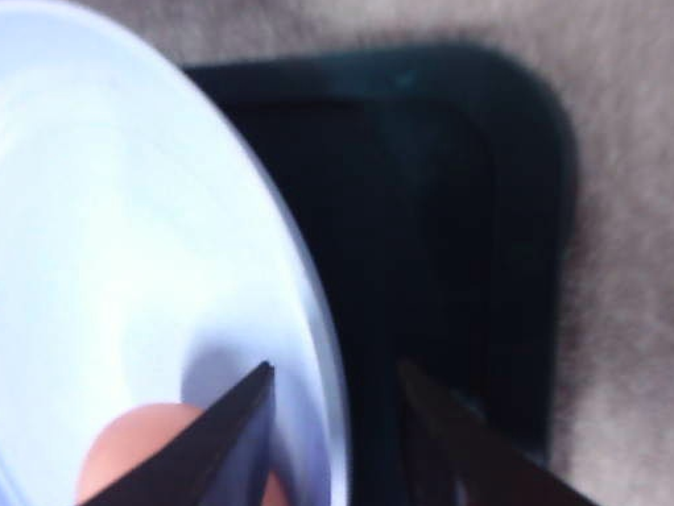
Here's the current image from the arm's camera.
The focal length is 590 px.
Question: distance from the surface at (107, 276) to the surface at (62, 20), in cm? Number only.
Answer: 7.3

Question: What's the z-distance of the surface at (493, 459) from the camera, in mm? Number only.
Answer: 84

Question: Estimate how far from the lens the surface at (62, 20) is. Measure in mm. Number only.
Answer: 132

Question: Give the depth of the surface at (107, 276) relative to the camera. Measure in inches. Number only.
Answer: 6.9

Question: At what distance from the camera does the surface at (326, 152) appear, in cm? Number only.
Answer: 13.2

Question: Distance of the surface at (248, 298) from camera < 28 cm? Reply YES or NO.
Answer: YES

